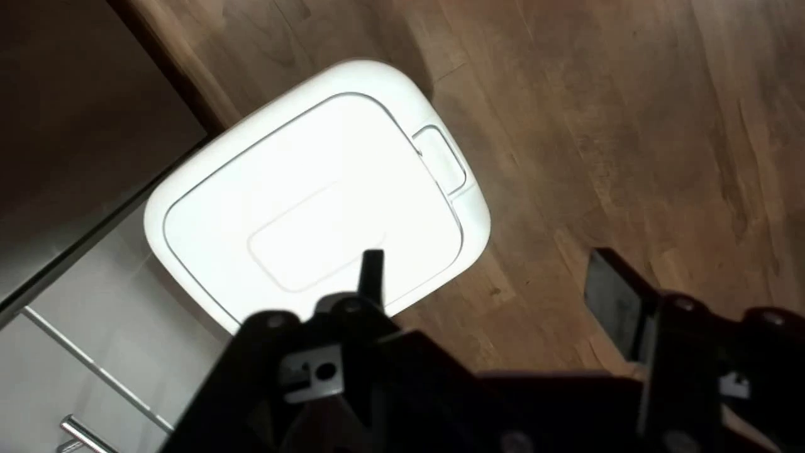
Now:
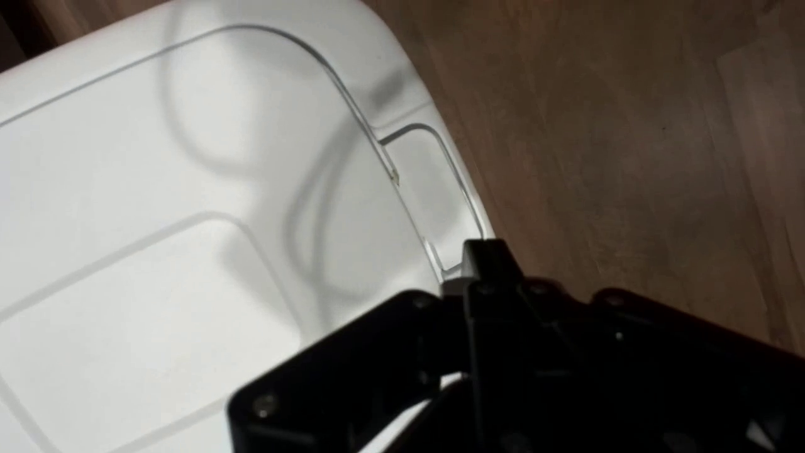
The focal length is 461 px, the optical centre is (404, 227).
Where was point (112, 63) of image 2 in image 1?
[283, 119]
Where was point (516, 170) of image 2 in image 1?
[511, 84]
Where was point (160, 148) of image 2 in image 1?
[309, 155]
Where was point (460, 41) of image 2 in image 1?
out of view
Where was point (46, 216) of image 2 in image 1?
[264, 191]
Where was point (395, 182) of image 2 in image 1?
[420, 155]
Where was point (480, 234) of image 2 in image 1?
[465, 176]
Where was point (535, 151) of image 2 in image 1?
[526, 66]
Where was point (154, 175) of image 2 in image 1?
[308, 167]
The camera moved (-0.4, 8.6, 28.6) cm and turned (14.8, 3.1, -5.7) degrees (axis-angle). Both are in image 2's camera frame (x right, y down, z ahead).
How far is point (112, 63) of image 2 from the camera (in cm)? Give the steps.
Match in image 1: (283, 119)
Lens distortion: small
Without the rotation = (283, 119) rotated by (-14.8, -3.1, 5.7) degrees = (265, 227)
Shift in y = 227 - 63 = 164 px
Pixels from centre = 227 - 227 = 0 px
Depth = (focal length * move down - pixels from centre * move ahead) / shift = (461 * 8.6 - 0 * 28.6) / 164 = (3964.6 - 0) / 164 = 3964.6 / 164 = 24.2 cm
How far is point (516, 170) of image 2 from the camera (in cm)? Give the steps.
Match in image 1: (511, 84)
Lens distortion: small
Without the rotation = (511, 84) rotated by (-14.8, -3.1, 5.7) degrees = (488, 217)
Shift in y = 217 - 170 = 47 px
Pixels from centre = 217 - 227 = -10 px
Depth = (focal length * move down - pixels from centre * move ahead) / shift = (461 * 8.6 - (-10) * 28.6) / 47 = (3964.6 - (-286)) / 47 = 4250.6 / 47 = 90.4 cm
